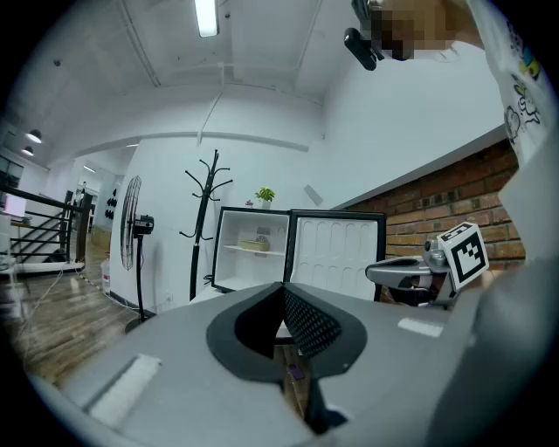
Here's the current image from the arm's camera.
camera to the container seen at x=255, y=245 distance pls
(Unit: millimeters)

~692 millimeters

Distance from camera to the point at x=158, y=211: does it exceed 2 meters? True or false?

false

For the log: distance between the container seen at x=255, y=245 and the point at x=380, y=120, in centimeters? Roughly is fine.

~111 centimeters

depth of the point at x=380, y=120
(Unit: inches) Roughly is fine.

~24 inches

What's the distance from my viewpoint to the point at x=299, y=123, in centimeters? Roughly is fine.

~139 centimeters

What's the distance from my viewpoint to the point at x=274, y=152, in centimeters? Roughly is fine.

~134 centimeters

